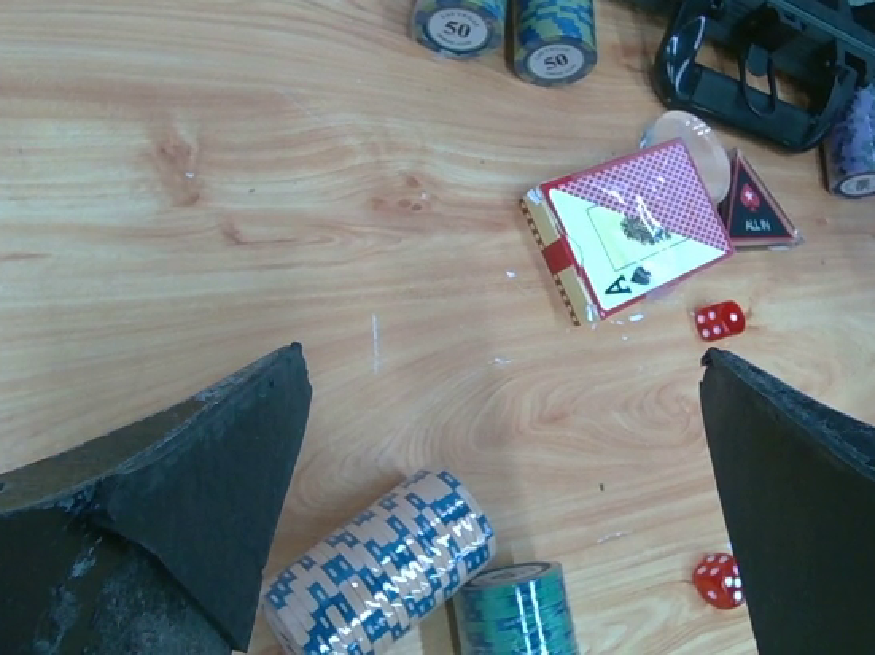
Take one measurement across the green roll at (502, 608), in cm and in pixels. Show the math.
True size ≈ 3.9 cm
Edge pixels: (454, 608), (568, 608)
Size in pixels = 568 − 454 = 114 px
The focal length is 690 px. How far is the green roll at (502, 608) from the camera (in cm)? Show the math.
Depth = focal length × true size / size in pixels = 690 × 3.9 / 114 = 23.6 cm
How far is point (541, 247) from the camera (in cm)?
31.5
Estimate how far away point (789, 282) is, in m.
0.40
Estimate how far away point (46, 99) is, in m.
0.23
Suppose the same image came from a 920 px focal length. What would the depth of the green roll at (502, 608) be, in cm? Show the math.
Depth = focal length × true size / size in pixels = 920 × 3.9 / 114 = 31.5 cm
